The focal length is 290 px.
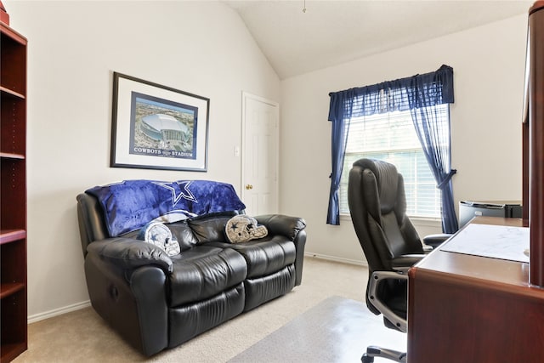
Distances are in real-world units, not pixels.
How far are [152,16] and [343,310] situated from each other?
3259 millimetres

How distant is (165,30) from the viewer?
118 inches

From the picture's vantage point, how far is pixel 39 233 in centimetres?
223

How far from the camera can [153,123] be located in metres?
2.89

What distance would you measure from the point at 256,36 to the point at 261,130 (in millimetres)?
1302

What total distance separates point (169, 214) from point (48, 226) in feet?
2.96

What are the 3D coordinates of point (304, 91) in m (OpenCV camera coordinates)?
(0.48, -1.33, 4.29)

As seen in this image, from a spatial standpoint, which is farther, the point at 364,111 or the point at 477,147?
the point at 364,111

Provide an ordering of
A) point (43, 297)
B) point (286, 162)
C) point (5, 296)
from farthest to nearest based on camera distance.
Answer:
1. point (286, 162)
2. point (43, 297)
3. point (5, 296)

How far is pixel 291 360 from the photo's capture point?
1.69 metres

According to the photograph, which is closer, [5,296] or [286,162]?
[5,296]

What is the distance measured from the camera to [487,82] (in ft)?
9.64

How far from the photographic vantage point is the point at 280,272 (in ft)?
8.38

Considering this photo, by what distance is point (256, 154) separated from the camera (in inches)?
162

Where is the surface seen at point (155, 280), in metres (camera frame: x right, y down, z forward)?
(-0.67, 0.57, 1.67)

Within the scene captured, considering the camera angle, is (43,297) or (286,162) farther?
(286,162)

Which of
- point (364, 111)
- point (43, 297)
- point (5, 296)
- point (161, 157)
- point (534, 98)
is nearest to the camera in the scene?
point (534, 98)

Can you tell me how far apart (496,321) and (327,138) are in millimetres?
3615

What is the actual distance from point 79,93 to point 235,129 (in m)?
1.78

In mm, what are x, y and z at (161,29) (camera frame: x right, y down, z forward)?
(-1127, -1558, 2973)

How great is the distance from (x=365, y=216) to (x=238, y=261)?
3.60ft

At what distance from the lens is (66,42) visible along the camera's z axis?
2355 mm

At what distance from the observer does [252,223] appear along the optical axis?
2814 mm
